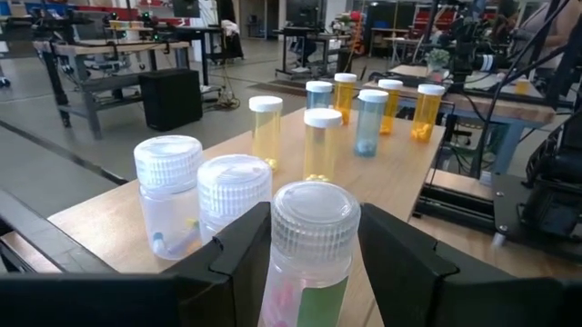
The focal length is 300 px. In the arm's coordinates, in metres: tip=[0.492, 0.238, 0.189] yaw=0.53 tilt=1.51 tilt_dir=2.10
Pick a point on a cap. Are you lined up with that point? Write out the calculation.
Cap: pixel (316, 213)
Going straight down, the gripper lands at: (320, 217)
Offset right in the image ~ -0.002 m
Offset up in the image ~ -0.007 m
Image right, in the arm's axes = (cos(yaw), sin(yaw)) = (cos(0.53), sin(0.53)) = (0.863, 0.506)
Image up, in the arm's axes = (-sin(yaw), cos(yaw)) = (-0.506, 0.863)
Move = offset right * image right + offset up * image up = -0.002 * (0.863, 0.506) + (-0.007) * (-0.506, 0.863) = (0.002, -0.007) m
New position = tip + move = (0.492, 0.238) + (0.002, -0.007) = (0.494, 0.231) m
Distance to move = sqrt(0.002**2 + (-0.007)**2) = 0.007 m
Lined up (within 0.02 m)? 0.007 < 0.02, so yes
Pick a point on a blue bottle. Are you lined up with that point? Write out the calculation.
Blue bottle: pixel (373, 98)
Going straight down, the gripper lands at: (320, 217)
Offset right in the image ~ 0.063 m
Offset up in the image ~ 0.180 m
Image right, in the arm's axes = (cos(yaw), sin(yaw)) = (cos(0.53), sin(0.53)) = (0.863, 0.506)
Image up, in the arm's axes = (-sin(yaw), cos(yaw)) = (-0.506, 0.863)
Move = offset right * image right + offset up * image up = 0.063 * (0.863, 0.506) + 0.180 * (-0.506, 0.863) = (-0.037, 0.187) m
New position = tip + move = (0.492, 0.238) + (-0.037, 0.187) = (0.455, 0.425) m
Distance to move = sqrt((-0.037)**2 + 0.187**2) = 0.191 m
Lined up (within 0.02 m)? 0.191 >= 0.02, so no
